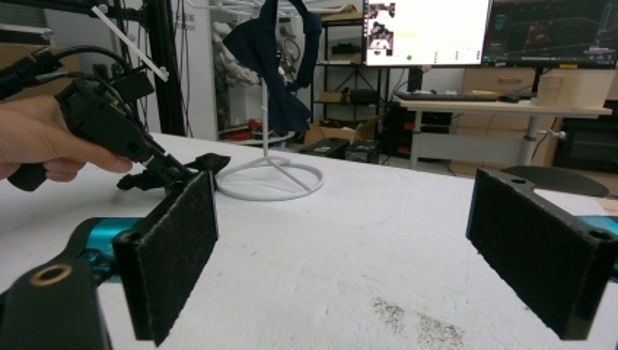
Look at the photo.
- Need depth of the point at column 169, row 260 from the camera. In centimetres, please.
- around 7.3 centimetres
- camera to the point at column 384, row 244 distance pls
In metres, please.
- around 0.259 metres
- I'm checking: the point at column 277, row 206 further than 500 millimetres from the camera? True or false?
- false
